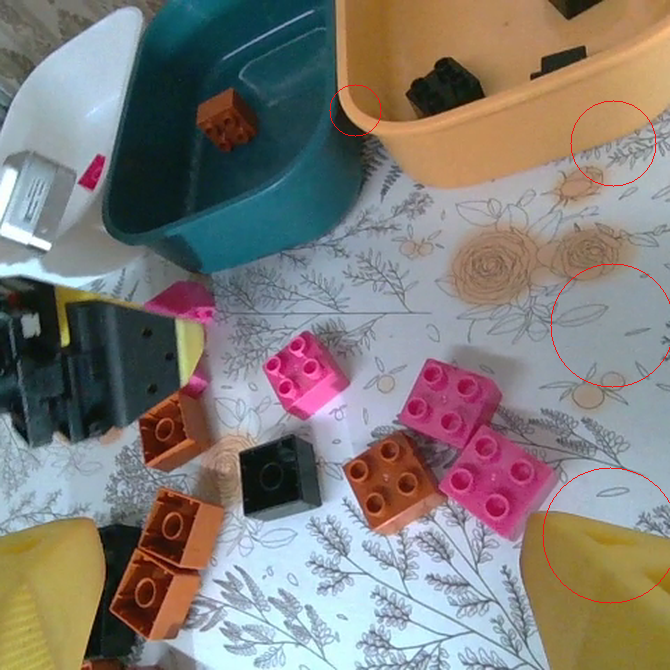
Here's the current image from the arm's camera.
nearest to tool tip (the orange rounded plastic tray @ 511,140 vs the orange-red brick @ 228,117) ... The orange rounded plastic tray.
